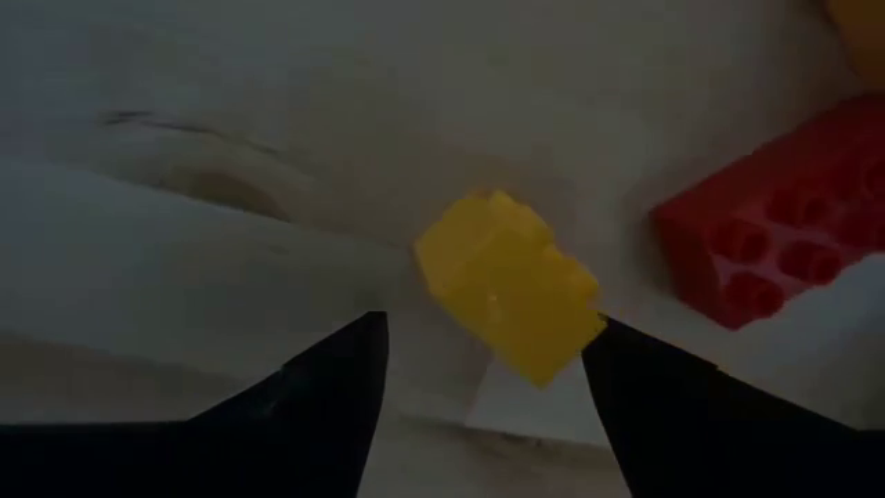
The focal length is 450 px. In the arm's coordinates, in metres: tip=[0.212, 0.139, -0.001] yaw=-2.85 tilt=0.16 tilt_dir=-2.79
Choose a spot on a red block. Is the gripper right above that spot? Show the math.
Red block: at (764, 230)
Going straight down, the gripper lands at: (491, 327)
Error right in the picture ≈ 0.063 m
Error up in the picture ≈ 0.024 m
Picture right, in the arm's axes = (cos(yaw), sin(yaw)) = (cos(-2.85), sin(-2.85)) = (-0.958, -0.287)
Picture up, in the arm's axes = (-sin(yaw), cos(yaw)) = (0.287, -0.958)
Move = error right × picture right + error up × picture up = 0.063 × (-0.958, -0.287) + 0.024 × (0.287, -0.958) = (-0.053, -0.041) m
Goal = tip + move = (0.212, 0.139) + (-0.053, -0.041) = (0.159, 0.098) m
Distance to move = √((-0.053)² + (-0.041)²) = 0.067 m
Lined up (within 0.02 m)? 0.067 ≥ 0.02, so no
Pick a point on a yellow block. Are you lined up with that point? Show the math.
Yellow block: at (515, 289)
Going straight down, the gripper lands at: (491, 327)
Error right in the picture ≈ -0.002 m
Error up in the picture ≈ 0.019 m
Picture right, in the arm's axes = (cos(yaw), sin(yaw)) = (cos(-2.85), sin(-2.85)) = (-0.958, -0.287)
Picture up, in the arm's axes = (-sin(yaw), cos(yaw)) = (0.287, -0.958)
Move = error right × picture right + error up × picture up = -0.002 × (-0.958, -0.287) + 0.019 × (0.287, -0.958) = (0.007, -0.018) m
Goal = tip + move = (0.212, 0.139) + (0.007, -0.018) = (0.219, 0.121) m
Distance to move = √(0.007² + (-0.018)²) = 0.019 m
Lined up (within 0.02 m)? 0.019 < 0.02, so yes
